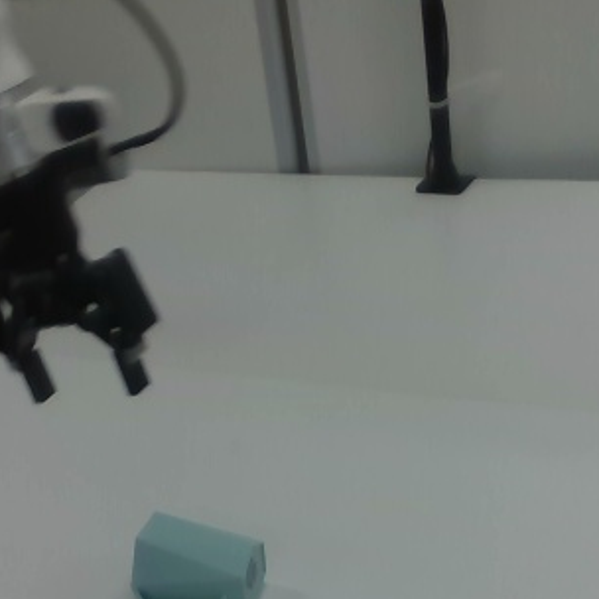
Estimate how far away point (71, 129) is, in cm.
78.7
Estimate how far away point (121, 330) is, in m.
0.830
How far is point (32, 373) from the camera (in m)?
0.896
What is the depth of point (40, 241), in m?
0.802
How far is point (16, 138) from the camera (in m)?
0.773
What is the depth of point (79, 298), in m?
0.832
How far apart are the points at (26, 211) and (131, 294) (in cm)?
8.8
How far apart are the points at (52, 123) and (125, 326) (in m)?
0.141
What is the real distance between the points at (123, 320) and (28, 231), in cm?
8.6
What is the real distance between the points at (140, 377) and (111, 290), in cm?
7.1
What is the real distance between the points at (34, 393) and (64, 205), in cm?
15.3
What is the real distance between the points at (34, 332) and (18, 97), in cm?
18.4
